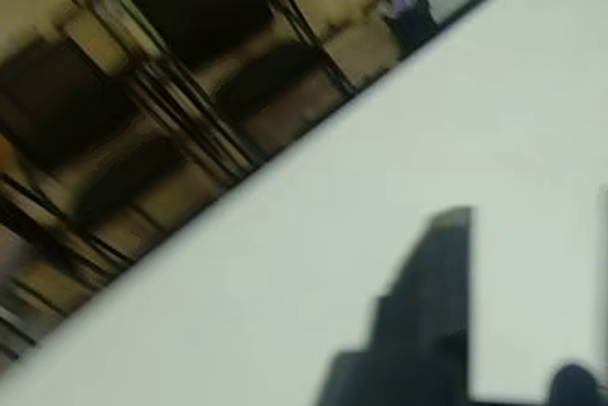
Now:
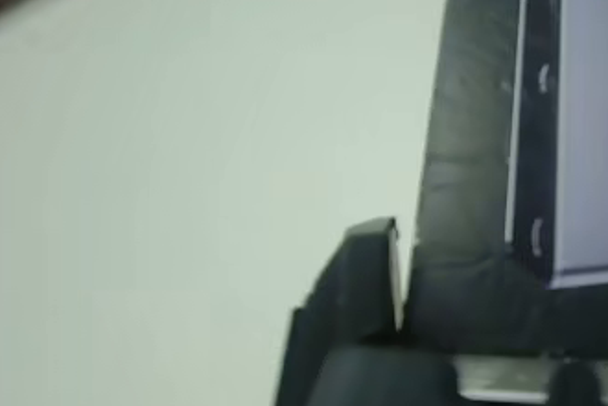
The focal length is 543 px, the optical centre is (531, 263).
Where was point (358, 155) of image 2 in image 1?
[521, 242]
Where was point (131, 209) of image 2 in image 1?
[377, 283]
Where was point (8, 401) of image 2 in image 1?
out of view
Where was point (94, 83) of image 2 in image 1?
[359, 187]
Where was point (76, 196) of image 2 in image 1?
[346, 273]
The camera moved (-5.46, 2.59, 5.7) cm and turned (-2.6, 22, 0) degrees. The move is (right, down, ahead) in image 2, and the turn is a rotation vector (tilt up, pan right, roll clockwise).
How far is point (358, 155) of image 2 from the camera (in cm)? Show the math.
Match in image 1: (521, 242)
Lens distortion: small
Without the rotation = (521, 242) rotated by (2.6, -22, 0) degrees = (299, 214)
Shift in x = 299 - 358 = -59 px
Pixels from centre = 299 - 531 = -232 px
Depth = (focal length · move right - pixels from centre · move ahead) / shift = (543 · (-5.46) - (-232) · 5.7) / (-59) = (-2964.78 - (-1322.4)) / (-59) = -1642.38 / (-59) = 27.8 cm
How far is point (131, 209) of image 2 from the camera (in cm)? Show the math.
Match in image 1: (377, 283)
Lens distortion: small
Without the rotation = (377, 283) rotated by (2.6, -22, 0) degrees = (110, 260)
Shift in y = 260 - 209 = 51 px
Pixels from centre = 260 - 263 = -3 px
Depth = (focal length · move down - pixels from centre · move ahead) / shift = (543 · 2.59 - (-3) · 5.7) / 51 = (1406.37 - (-17.1)) / 51 = 1423.47 / 51 = 27.9 cm
